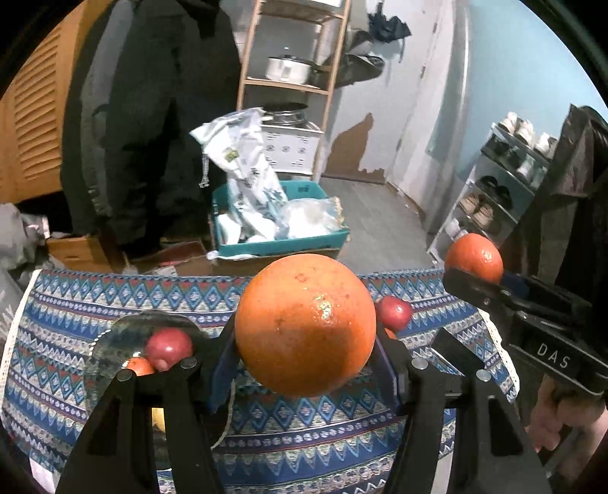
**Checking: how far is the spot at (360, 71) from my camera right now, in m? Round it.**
I'd estimate 0.60 meters.

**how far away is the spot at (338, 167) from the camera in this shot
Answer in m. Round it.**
Looks like 1.70 meters.

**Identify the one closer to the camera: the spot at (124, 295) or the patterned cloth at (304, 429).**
It looks like the patterned cloth at (304, 429) is nearer.

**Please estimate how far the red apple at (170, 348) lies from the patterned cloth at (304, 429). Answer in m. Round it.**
roughly 0.21 meters

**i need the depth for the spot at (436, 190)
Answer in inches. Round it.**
That's 53 inches.

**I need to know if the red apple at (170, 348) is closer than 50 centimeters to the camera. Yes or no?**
Yes.

